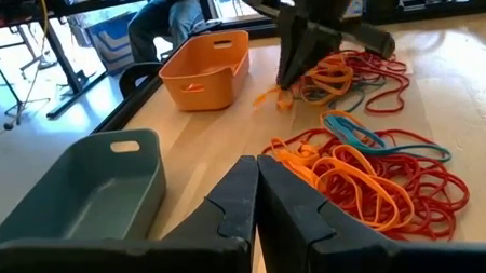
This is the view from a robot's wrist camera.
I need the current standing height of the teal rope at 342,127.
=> around 0.019 m
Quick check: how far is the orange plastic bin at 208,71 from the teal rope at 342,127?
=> around 0.287 m
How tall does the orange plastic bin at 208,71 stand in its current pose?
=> around 0.056 m
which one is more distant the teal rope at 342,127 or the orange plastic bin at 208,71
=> the orange plastic bin
